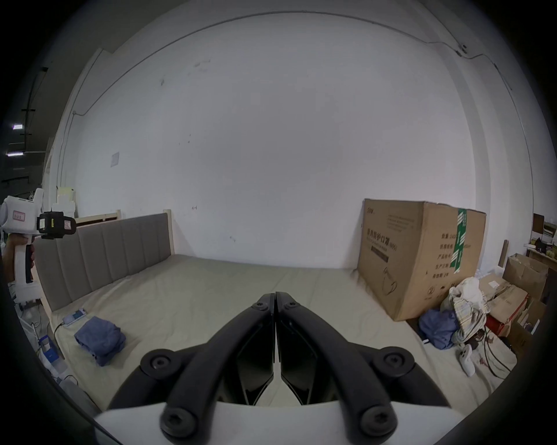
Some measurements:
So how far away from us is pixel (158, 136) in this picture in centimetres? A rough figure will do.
about 115 cm
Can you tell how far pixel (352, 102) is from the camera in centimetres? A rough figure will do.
about 92 cm
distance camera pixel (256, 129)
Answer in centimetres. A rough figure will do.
about 105 cm
